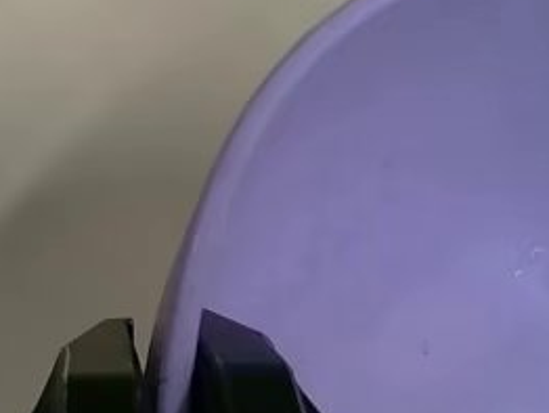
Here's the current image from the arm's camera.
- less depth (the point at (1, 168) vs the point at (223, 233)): The point at (223, 233).
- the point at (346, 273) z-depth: 13.8 cm.
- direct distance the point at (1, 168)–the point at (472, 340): 9.8 cm.
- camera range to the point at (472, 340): 15.0 cm.
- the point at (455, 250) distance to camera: 14.9 cm.
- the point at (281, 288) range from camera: 13.0 cm.
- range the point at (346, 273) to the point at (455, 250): 2.2 cm.
